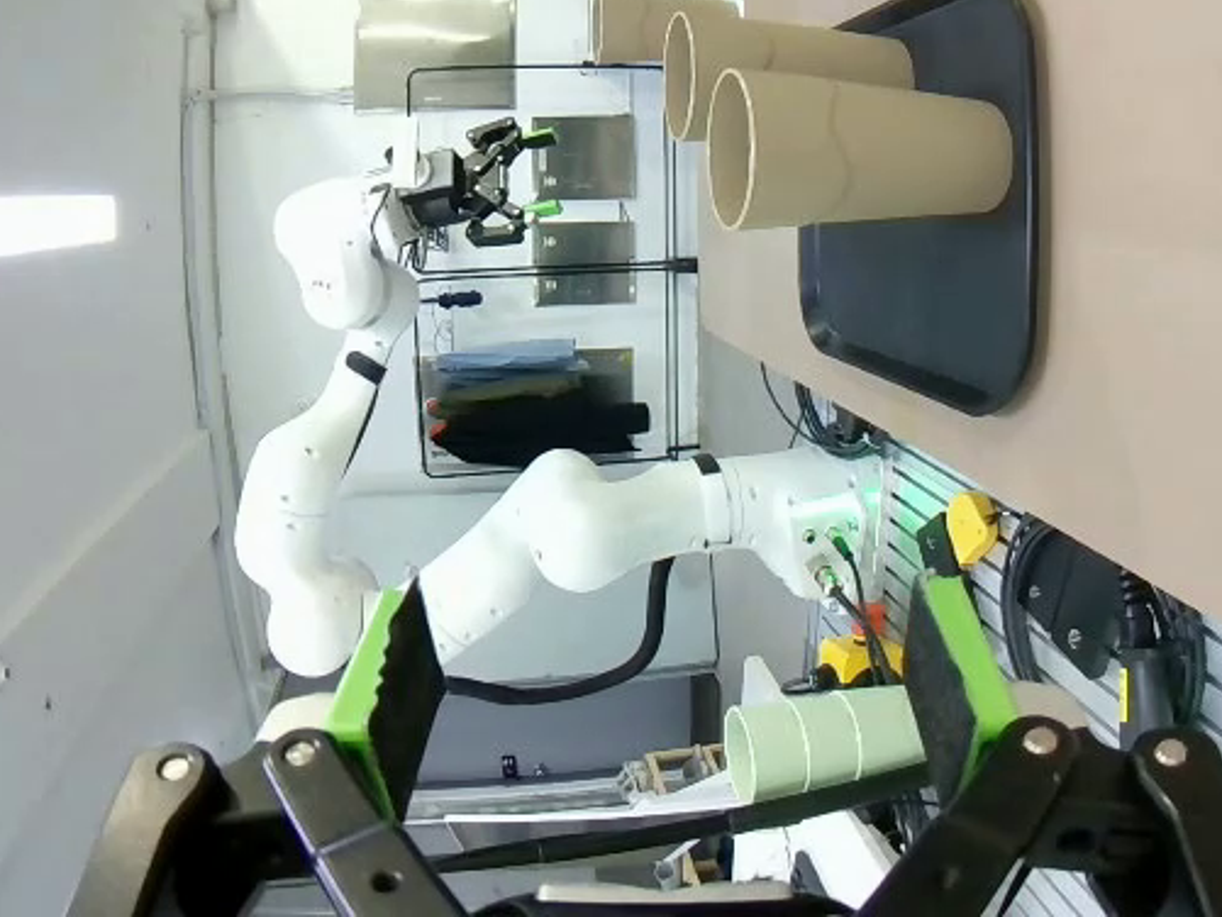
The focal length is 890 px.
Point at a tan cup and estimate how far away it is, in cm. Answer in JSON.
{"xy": [806, 149], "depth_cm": 42.4}
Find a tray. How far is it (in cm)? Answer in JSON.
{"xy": [920, 301], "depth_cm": 57.6}
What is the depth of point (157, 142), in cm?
331.9
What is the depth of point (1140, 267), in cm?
36.9
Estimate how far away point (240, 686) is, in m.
4.036
